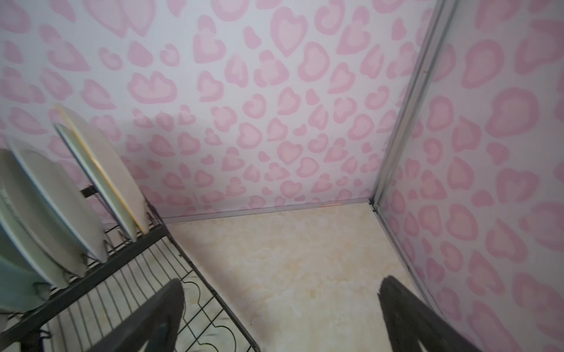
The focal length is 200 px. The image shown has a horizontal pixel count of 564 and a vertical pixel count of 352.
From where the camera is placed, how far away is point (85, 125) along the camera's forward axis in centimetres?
24.8

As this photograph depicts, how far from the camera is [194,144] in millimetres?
519

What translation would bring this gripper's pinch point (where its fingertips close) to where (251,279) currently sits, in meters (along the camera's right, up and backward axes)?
(-0.071, -0.188, -0.398)

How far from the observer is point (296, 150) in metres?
0.555

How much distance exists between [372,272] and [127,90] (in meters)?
0.694

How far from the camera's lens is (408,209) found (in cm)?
55.2

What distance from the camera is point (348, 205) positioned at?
2.142 ft

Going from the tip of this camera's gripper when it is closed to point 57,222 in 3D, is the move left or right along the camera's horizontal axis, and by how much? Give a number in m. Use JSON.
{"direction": "left", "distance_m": 0.262}

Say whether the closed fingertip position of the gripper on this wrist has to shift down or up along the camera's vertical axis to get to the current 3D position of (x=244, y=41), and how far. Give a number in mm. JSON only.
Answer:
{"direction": "up", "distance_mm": 307}

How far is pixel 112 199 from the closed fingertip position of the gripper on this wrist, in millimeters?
260

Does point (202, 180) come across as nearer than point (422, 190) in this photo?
No

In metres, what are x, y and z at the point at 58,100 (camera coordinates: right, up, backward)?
(-0.482, 0.158, -0.428)

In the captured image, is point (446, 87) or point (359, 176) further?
point (359, 176)

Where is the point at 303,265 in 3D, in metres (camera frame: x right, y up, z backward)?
(0.061, -0.214, -0.512)

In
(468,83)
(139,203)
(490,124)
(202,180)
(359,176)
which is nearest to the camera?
(139,203)

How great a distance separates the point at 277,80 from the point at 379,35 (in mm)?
226

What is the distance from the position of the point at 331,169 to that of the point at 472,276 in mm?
374

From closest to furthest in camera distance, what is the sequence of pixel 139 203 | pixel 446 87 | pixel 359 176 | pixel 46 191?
pixel 46 191
pixel 139 203
pixel 446 87
pixel 359 176

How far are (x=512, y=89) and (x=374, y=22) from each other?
0.828ft

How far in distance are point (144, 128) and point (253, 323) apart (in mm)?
495

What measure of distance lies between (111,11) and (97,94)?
0.535 feet

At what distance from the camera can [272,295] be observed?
0.463 m

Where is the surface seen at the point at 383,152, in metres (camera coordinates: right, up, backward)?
(0.304, 0.069, -0.580)

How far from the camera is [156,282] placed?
491 mm

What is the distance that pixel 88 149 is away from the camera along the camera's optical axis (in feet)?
0.737

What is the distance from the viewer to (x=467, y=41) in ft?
1.182
